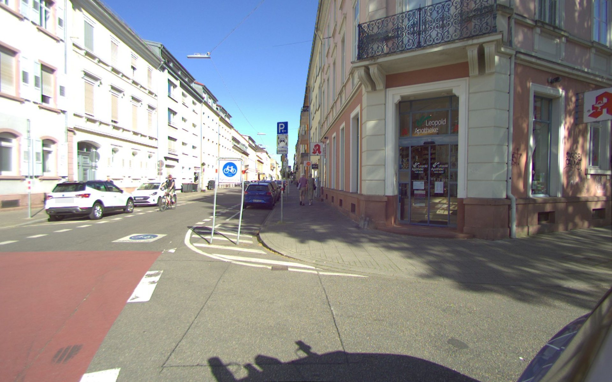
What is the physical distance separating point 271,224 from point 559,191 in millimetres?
8234

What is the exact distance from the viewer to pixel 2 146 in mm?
14079

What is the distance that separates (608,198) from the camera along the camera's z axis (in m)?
9.41

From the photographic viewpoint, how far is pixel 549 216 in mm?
8553

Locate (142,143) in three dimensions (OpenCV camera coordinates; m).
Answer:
(-13.44, -3.61, 26.69)

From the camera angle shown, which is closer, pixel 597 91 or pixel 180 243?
pixel 180 243

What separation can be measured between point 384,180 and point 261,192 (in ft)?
32.4

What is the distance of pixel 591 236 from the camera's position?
25.4 ft

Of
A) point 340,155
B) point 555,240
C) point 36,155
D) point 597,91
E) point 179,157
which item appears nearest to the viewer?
point 555,240

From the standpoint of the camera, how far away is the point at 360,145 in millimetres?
10078

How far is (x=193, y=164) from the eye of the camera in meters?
40.0

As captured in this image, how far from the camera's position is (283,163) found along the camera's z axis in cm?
2226

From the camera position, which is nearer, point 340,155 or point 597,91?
point 597,91

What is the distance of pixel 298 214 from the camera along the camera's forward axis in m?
13.4

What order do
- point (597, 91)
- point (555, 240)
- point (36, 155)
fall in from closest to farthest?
point (555, 240), point (597, 91), point (36, 155)

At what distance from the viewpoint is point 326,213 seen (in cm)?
1313

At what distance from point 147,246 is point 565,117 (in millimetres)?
11155

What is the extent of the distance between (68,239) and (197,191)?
30252 mm

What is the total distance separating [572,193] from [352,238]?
251 inches

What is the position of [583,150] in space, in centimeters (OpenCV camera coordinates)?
(787, -99, 886)

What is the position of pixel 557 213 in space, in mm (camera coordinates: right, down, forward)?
(6789, 661, 8425)

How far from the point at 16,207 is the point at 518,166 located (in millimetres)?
19537
